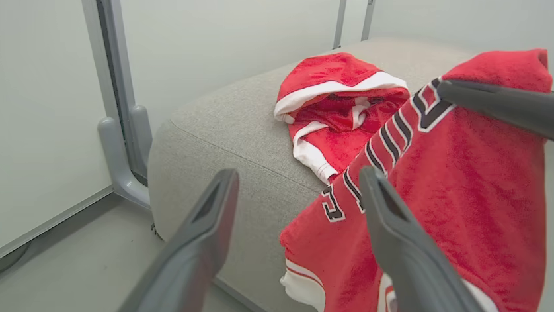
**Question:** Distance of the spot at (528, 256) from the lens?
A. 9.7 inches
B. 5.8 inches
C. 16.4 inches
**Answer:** B

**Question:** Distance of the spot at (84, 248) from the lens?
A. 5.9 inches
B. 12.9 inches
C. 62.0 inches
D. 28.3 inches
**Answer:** D

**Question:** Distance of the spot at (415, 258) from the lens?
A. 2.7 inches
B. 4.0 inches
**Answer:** A

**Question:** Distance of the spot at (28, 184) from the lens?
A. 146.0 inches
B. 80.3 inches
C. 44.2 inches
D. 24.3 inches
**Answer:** D

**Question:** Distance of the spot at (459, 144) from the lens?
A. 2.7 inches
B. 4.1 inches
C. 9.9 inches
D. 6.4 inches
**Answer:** D

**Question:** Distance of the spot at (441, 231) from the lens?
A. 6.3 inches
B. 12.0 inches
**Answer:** A

